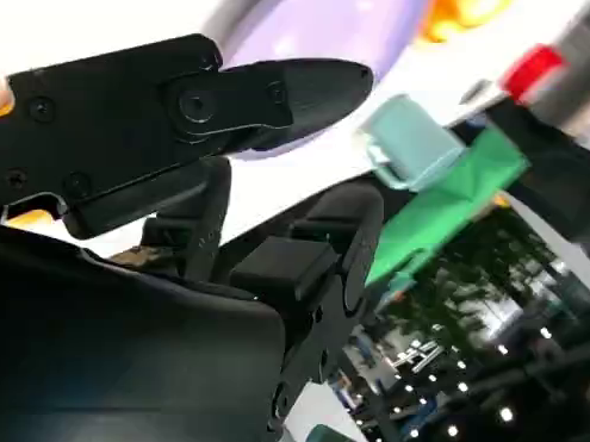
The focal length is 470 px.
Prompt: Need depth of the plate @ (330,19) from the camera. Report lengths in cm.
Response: 32

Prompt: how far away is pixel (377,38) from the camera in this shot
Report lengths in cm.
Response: 37

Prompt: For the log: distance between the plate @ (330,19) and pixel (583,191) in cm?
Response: 137

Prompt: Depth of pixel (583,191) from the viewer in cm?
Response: 139

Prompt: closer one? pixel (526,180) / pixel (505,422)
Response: pixel (526,180)

